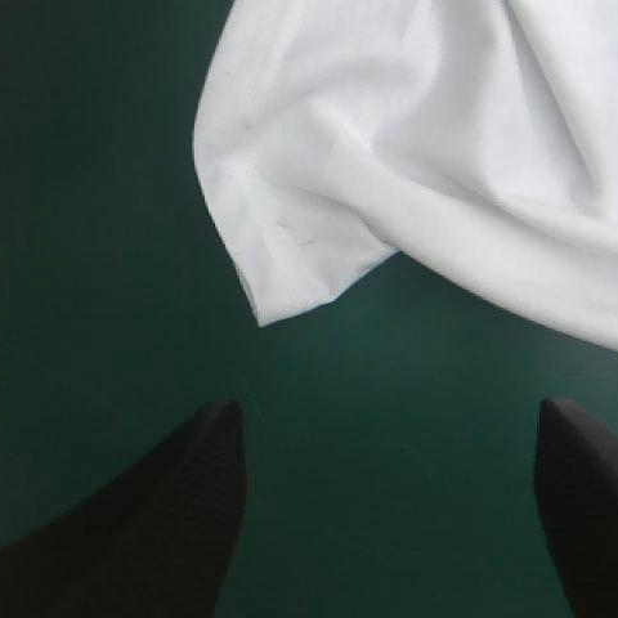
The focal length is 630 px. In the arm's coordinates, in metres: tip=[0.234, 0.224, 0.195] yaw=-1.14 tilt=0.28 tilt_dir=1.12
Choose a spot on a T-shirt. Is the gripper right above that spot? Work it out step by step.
T-shirt: at (304, 276)
Going straight down, the gripper lands at: (437, 325)
Gap right in the image ≈ -0.048 m
Gap up in the image ≈ 0.017 m
Image right, in the arm's axes = (cos(yaw), sin(yaw)) = (cos(-1.14), sin(-1.14)) = (0.418, -0.909)
Image up, in the arm's axes = (-sin(yaw), cos(yaw)) = (0.909, 0.418)
Move = gap right × image right + gap up × image up = -0.048 × (0.418, -0.909) + 0.017 × (0.909, 0.418) = (-0.005, 0.051) m
Target = tip + move = (0.234, 0.224) + (-0.005, 0.051) = (0.229, 0.275) m
Length of the move = √((-0.005)² + 0.051²) = 0.051 m
Lined up (within 0.02 m)? 0.051 ≥ 0.02, so no
